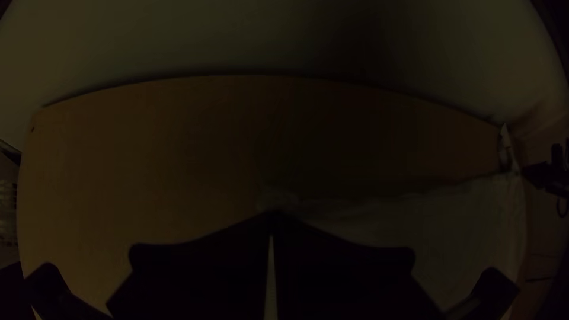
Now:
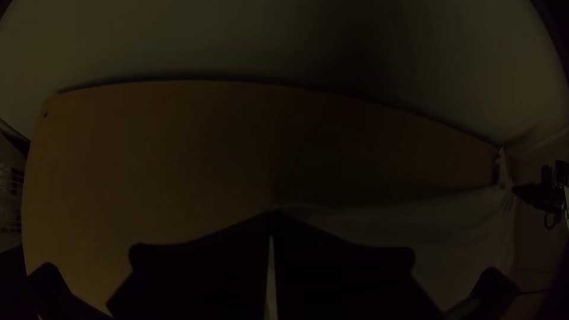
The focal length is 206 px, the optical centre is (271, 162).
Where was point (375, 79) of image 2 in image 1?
[356, 57]
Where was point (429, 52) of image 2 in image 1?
[413, 21]
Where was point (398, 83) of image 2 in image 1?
[384, 61]
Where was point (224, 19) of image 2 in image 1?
[175, 12]
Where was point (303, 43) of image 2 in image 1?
[264, 25]
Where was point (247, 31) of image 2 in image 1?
[201, 21]
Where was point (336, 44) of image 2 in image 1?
[301, 21]
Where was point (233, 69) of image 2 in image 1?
[197, 63]
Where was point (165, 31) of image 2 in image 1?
[122, 35]
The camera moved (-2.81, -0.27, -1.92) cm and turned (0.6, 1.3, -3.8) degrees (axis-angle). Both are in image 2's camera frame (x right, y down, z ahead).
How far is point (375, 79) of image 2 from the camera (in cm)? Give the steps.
Match in image 1: (356, 57)
Lens distortion: too large to triangulate
Depth ~ 18.4 cm
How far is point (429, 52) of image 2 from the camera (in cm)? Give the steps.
Match in image 1: (413, 21)
Lens distortion: too large to triangulate
Depth ~ 12.9 cm
